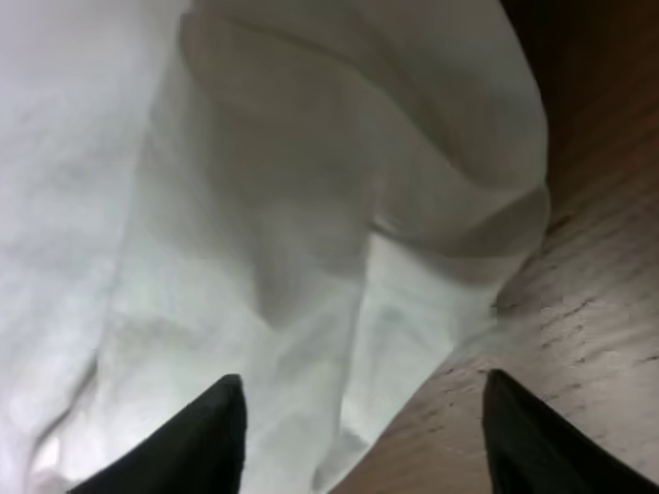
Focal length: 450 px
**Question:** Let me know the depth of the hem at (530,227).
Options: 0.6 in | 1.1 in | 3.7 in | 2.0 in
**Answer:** 3.7 in

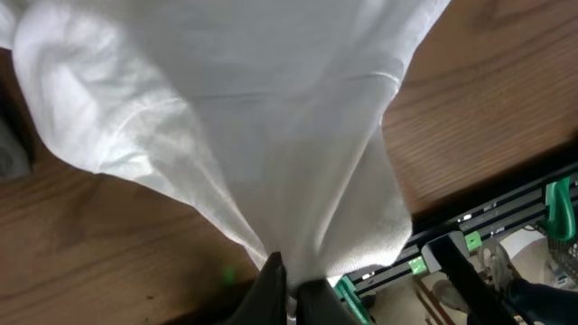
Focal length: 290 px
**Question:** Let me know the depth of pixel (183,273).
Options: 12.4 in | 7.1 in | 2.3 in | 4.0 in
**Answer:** 12.4 in

